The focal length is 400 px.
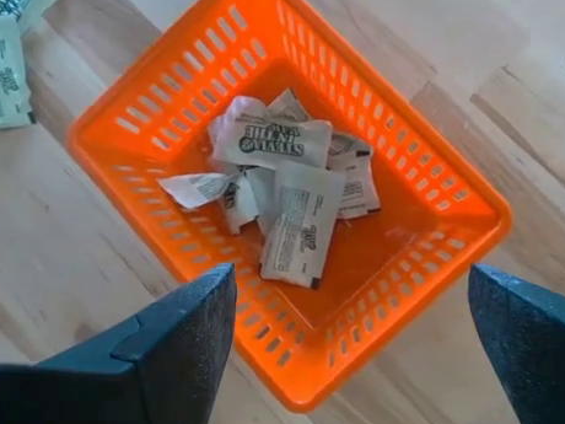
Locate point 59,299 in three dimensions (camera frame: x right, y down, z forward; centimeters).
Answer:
(-12.7, 5.0, 24.1)

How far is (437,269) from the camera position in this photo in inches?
5.98

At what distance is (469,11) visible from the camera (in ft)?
0.66

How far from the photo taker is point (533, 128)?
0.19 meters

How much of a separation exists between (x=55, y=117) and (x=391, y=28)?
200 millimetres

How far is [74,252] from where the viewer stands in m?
0.24

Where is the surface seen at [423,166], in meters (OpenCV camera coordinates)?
(0.062, -0.020, 0.169)

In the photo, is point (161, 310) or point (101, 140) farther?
point (101, 140)

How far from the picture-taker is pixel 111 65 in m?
0.24

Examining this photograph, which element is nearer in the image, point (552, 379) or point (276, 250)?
point (552, 379)

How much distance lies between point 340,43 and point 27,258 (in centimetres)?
21.5

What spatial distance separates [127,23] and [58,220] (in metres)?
0.12

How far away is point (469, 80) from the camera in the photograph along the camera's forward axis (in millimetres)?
200

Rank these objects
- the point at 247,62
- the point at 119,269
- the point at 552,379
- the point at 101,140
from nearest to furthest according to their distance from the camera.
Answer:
the point at 552,379, the point at 101,140, the point at 247,62, the point at 119,269

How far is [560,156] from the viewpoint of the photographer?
18.8cm

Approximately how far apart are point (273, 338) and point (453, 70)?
16.2cm

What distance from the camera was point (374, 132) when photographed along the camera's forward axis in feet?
0.61

